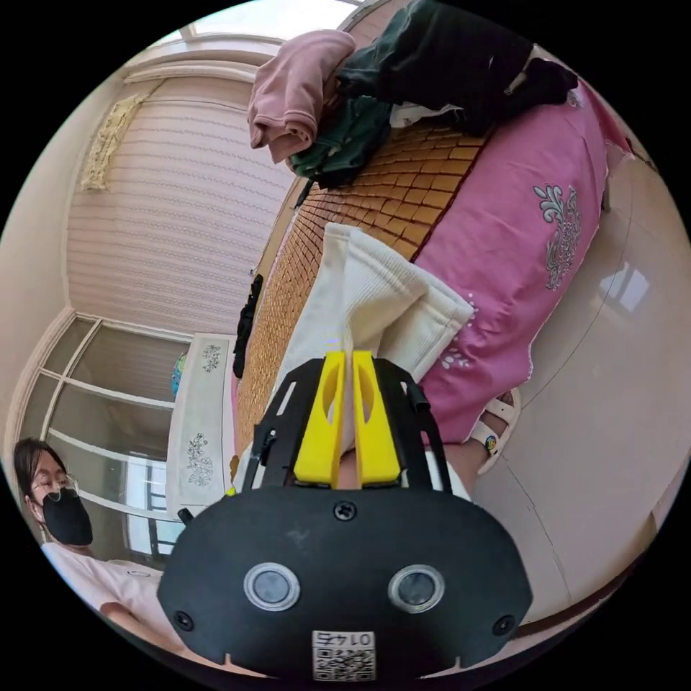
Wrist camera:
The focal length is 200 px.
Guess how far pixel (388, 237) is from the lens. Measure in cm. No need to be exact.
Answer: 26 cm.
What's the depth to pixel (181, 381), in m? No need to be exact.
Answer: 1.45 m.
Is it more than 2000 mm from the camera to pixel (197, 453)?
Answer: No.
